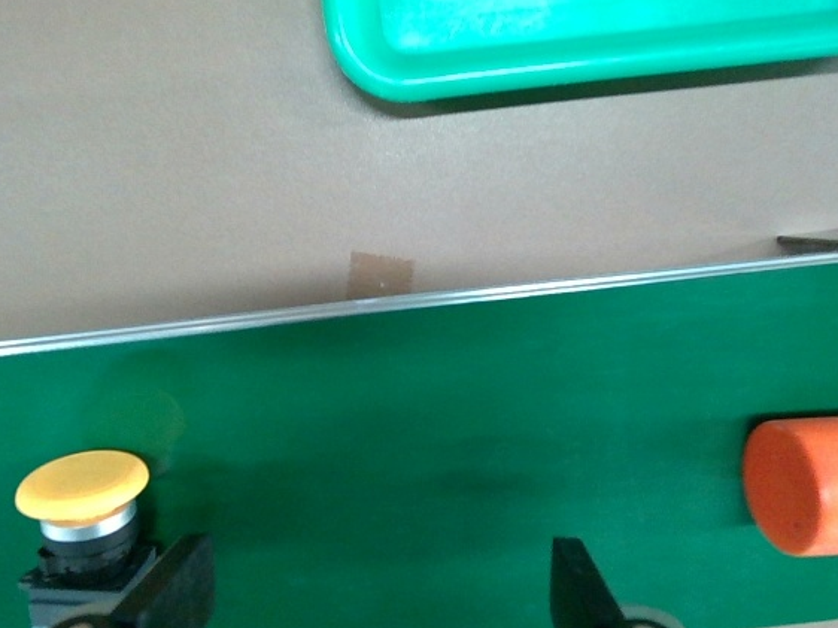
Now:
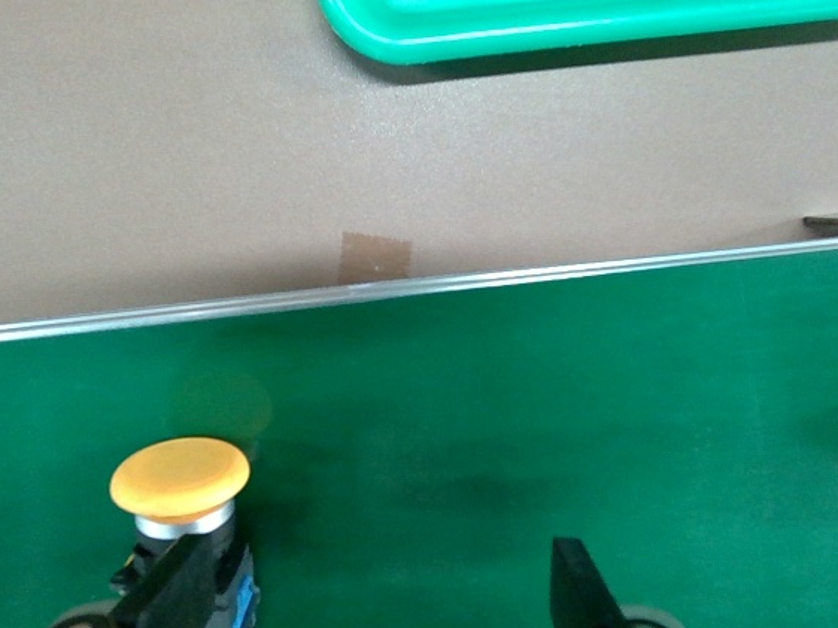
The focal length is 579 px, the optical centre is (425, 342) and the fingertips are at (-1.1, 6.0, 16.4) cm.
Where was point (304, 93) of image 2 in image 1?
[316, 126]
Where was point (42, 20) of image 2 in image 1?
[80, 63]
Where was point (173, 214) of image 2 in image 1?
[197, 236]
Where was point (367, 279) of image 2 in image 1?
[373, 295]
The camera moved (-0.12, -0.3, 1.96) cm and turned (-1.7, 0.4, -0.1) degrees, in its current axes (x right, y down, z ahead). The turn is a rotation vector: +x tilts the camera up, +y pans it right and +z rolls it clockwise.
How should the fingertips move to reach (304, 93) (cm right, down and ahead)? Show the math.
Match in image 1: (316, 126)
Lens distortion: small
Corrected for the turn = (316, 126) rotated by (1.7, -0.4, 0.1) degrees = (311, 106)
Disparity in y = 106 - 93 = 13 px
Pixels from centre = 106 - 342 = -236 px
Depth = (focal length · move down - pixels from centre · move ahead) / disparity = (579 · (-0.3) - (-236) · 1.96) / 13 = (-173.7 - (-462.56)) / 13 = 288.86 / 13 = 22.2 cm
Right of the camera ≈ -4.7 cm
Down from the camera ≈ -9.7 cm
Offset = (right, down, depth) - fingertips = (-4.7, -9.7, 22.2) - (-1.1, 6.0, 16.4) = (-3.6, -15.7, 5.8) cm
Would the fingertips close on that exact spot? no
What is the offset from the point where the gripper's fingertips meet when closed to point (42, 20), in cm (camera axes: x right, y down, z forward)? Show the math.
Match in image 1: (80, 63)
Lens distortion: small
Corrected for the turn = (80, 63) rotated by (1.7, -0.4, 0.1) degrees = (70, 40)
Disparity in x = 70 - 42 = 28 px
Pixels from centre = 70 - 425 = -355 px
Depth = (focal length · move right - pixels from centre · move ahead) / disparity = (579 · (-0.12) - (-355) · 1.96) / 28 = (-69.48 - (-695.8)) / 28 = 626.32 / 28 = 22.4 cm
Right of the camera ≈ -15.0 cm
Down from the camera ≈ -12.6 cm
Offset = (right, down, depth) - fingertips = (-15.0, -12.6, 22.4) - (-1.1, 6.0, 16.4) = (-13.9, -18.6, 6.0) cm
Would the fingertips close on that exact spot? no
